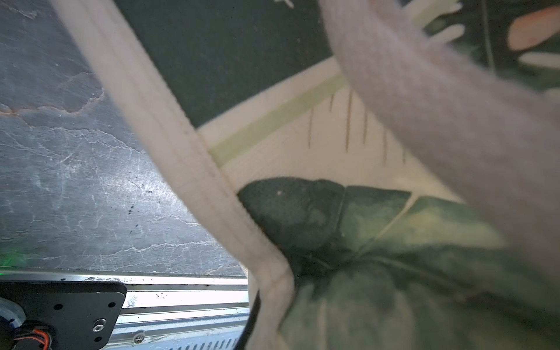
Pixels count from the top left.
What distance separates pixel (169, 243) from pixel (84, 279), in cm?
Estimated: 7.8 cm.

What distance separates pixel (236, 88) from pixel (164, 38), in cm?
Estimated: 2.2 cm.

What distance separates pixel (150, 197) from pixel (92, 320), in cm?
Estimated: 13.2 cm.

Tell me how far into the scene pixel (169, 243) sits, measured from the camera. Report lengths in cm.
Maybe 22.2 cm.

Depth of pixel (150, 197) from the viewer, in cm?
It's 19.9 cm away.

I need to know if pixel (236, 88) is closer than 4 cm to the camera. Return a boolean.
false

